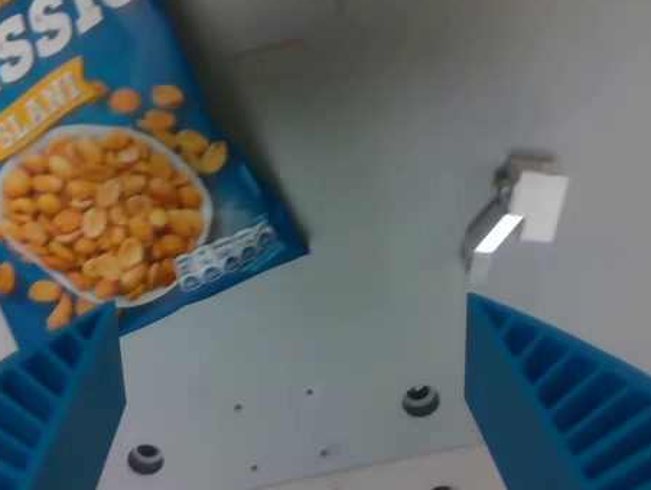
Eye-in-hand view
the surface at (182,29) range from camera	36 centimeters.
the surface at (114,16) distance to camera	32 centimeters.
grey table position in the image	(394,87)
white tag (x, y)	(518,208)
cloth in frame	N.
